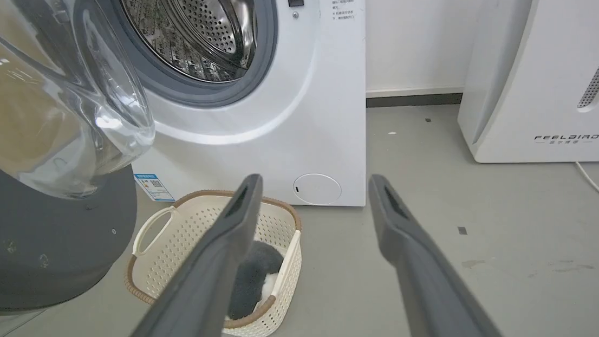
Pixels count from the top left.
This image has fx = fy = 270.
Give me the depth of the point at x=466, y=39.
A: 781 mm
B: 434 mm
A
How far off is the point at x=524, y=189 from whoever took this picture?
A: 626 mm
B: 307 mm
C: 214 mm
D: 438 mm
A
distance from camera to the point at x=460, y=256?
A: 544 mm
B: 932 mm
A
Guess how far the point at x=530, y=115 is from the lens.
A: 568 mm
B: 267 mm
A
